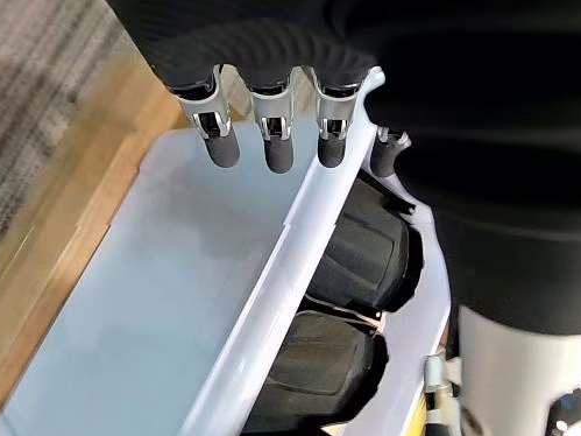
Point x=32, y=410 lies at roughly 32.6 cm from the camera.
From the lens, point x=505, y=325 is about 6.2 cm away.
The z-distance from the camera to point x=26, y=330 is 37.5 cm.
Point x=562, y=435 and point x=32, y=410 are 41.0 cm apart.
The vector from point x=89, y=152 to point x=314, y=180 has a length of 34.1 cm.
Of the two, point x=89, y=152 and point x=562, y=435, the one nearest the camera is point x=562, y=435.
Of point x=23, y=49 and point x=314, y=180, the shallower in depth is point x=314, y=180.
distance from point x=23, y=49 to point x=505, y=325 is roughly 60.6 cm
